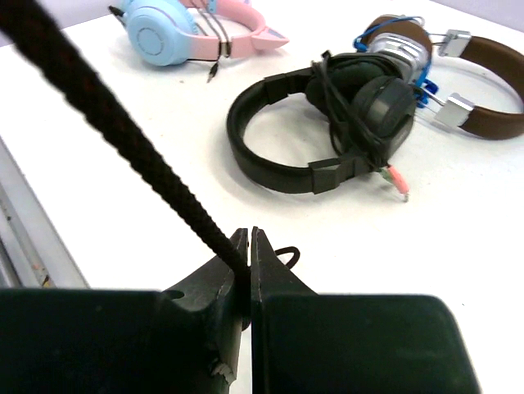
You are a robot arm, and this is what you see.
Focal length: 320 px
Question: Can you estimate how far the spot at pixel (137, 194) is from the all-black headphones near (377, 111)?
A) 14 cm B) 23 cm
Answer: B)

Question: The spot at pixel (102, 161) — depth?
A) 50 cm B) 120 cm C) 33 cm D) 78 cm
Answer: C)

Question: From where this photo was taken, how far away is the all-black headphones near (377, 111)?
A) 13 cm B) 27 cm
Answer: B)

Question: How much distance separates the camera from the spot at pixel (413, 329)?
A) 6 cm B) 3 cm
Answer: B)

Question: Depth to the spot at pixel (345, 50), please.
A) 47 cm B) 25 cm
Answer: A)

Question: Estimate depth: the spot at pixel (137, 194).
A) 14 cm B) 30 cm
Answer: B)

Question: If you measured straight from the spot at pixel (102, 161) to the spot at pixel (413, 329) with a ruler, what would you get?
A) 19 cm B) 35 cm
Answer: B)

